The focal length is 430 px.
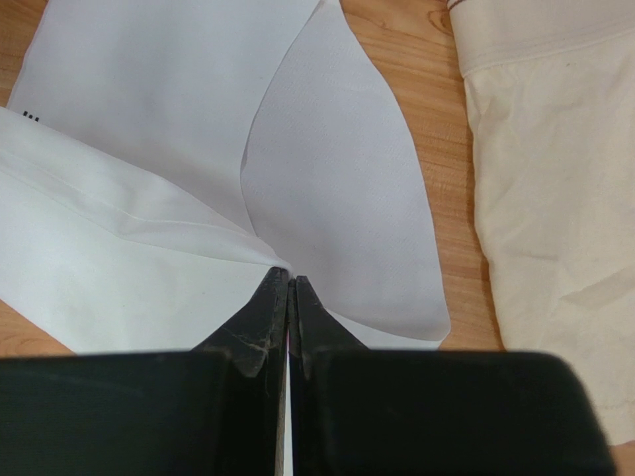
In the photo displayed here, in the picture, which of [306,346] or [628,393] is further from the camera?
[628,393]

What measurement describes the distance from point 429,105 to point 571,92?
60 millimetres

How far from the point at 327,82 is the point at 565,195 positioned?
0.378 feet

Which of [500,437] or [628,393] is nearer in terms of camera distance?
[500,437]

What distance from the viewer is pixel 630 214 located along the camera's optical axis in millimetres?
192

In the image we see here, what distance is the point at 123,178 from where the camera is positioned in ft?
0.512

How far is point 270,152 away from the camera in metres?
0.190

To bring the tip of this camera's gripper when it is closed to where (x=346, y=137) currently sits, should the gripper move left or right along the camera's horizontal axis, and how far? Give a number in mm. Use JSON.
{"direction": "right", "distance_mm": 22}

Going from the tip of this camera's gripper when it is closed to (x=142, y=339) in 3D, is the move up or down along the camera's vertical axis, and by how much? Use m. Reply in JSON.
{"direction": "down", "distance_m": 0.029}

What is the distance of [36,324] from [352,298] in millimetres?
149

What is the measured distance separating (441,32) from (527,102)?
0.156ft

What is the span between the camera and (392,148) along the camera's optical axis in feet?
0.624

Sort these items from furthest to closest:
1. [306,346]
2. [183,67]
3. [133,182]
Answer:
[183,67]
[133,182]
[306,346]

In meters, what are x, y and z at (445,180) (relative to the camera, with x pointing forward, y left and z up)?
(0.191, -0.056, 0.026)

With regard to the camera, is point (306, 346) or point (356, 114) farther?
point (356, 114)

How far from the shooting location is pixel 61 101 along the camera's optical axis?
188 mm

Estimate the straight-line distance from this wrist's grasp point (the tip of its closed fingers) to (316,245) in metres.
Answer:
0.047

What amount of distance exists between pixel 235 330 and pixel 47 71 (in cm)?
17.2

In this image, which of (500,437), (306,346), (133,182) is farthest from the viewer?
(133,182)

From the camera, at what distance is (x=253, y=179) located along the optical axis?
0.626 feet

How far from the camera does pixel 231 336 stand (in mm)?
90

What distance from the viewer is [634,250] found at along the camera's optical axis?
0.193 meters

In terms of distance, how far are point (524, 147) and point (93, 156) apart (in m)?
0.176

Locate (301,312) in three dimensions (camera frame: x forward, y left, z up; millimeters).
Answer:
(105, 4, -18)

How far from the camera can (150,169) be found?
0.627 feet

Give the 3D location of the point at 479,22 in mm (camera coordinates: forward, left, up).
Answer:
(180, -67, 90)

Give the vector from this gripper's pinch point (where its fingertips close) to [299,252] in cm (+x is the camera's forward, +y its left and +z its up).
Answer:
(4.4, -0.1, 1.0)
